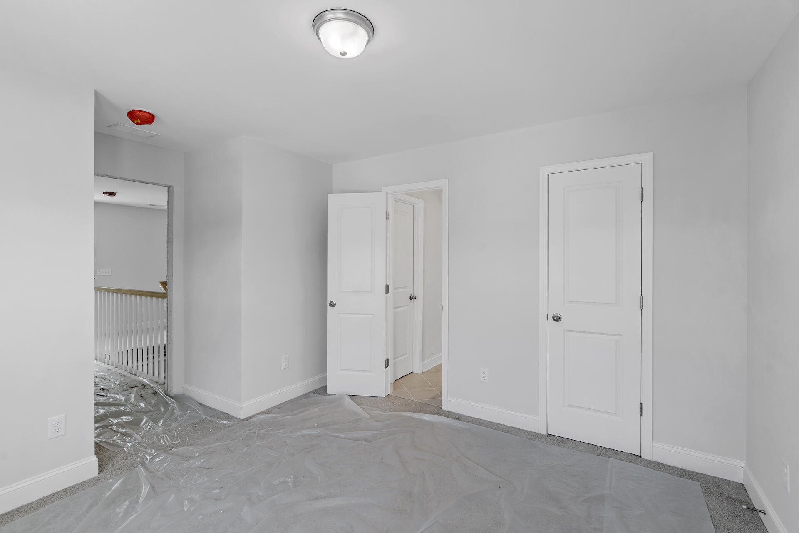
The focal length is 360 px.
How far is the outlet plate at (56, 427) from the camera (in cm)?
207.8
